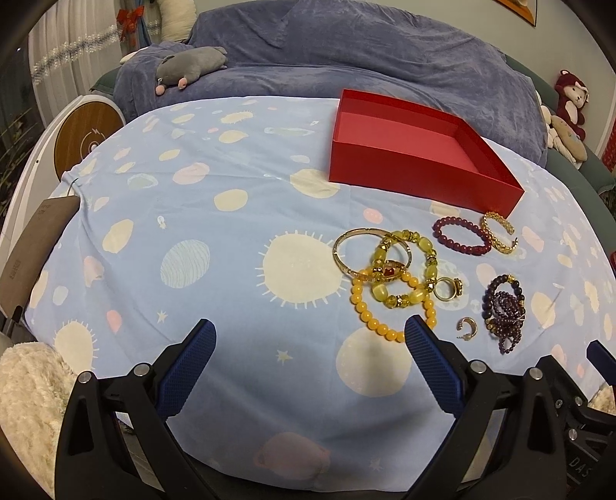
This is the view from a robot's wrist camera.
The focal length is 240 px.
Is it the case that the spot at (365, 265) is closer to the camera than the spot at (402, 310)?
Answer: no
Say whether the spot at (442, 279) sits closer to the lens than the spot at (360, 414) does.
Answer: no
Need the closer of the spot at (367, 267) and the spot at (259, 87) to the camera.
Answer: spot at (367, 267)
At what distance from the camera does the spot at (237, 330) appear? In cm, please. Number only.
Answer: 14.4
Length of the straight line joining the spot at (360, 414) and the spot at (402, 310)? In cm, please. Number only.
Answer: 7.8
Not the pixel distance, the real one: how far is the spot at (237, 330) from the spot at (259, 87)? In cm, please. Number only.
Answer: 94.2
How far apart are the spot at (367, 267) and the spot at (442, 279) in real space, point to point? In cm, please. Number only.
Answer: 6.5
